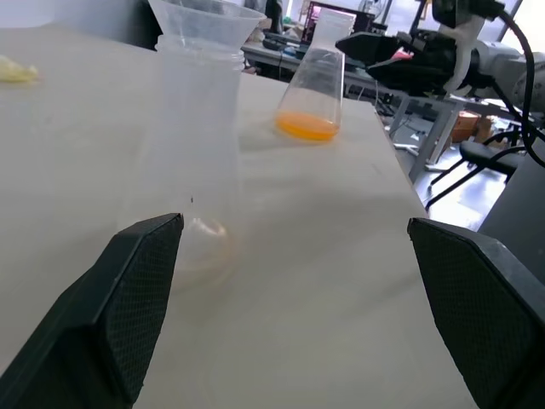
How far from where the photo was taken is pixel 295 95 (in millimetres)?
459

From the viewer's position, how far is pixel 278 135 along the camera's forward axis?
476 millimetres

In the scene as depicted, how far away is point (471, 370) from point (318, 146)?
41.4 cm

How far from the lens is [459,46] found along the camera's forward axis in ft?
1.132

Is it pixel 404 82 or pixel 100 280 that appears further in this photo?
pixel 404 82

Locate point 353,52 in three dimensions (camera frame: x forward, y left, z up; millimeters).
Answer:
(376, -92, 171)

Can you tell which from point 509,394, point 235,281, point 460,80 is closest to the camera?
point 509,394

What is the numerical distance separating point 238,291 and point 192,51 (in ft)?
0.459

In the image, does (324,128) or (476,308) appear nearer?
(476,308)

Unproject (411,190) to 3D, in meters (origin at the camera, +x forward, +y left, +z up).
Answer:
(0.414, -0.173, 0.017)

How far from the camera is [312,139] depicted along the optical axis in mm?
488

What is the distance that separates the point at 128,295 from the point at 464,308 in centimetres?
7.0

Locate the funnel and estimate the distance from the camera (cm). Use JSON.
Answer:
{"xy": [205, 16], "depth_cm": 13.4}

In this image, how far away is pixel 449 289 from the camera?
0.078 meters

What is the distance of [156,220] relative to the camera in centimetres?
9.2

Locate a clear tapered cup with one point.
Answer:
[313, 89]

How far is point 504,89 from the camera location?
376 mm

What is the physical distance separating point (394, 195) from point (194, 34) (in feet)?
1.031

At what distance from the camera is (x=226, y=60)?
0.150 meters
